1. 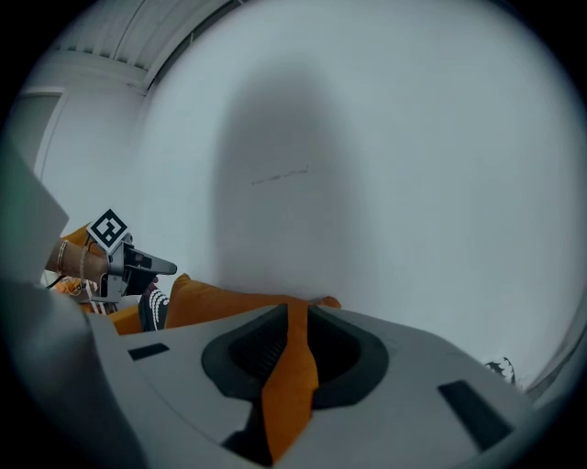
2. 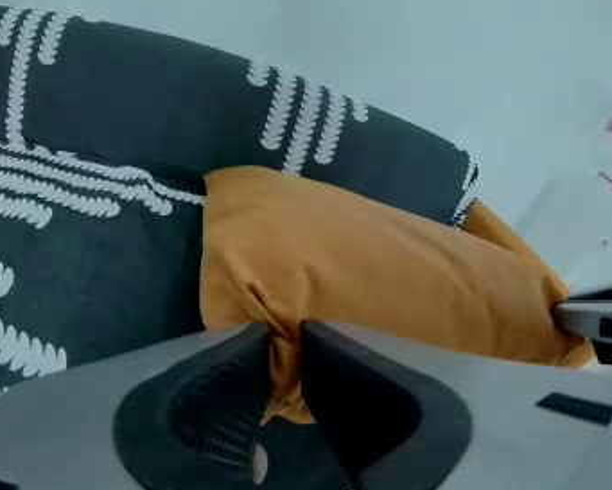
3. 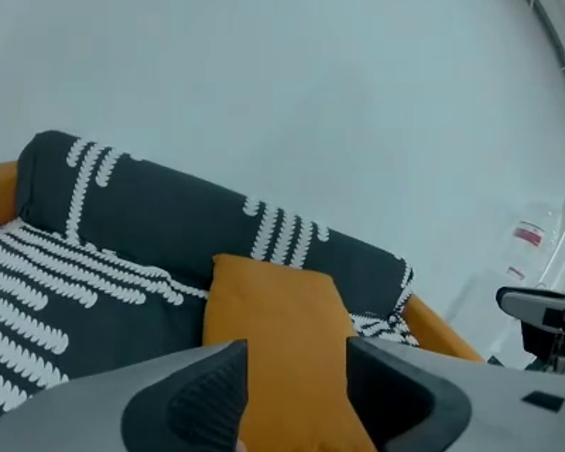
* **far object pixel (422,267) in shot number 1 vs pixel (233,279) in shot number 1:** pixel (233,279) in shot number 1
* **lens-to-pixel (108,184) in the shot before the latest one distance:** 432 millimetres
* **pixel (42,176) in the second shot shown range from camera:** 369 millimetres
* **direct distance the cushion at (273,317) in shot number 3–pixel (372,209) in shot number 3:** 573 millimetres
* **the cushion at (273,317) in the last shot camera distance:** 443 millimetres
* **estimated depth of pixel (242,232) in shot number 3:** 658 millimetres
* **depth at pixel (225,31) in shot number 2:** 451 millimetres
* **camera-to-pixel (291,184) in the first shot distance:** 194 millimetres
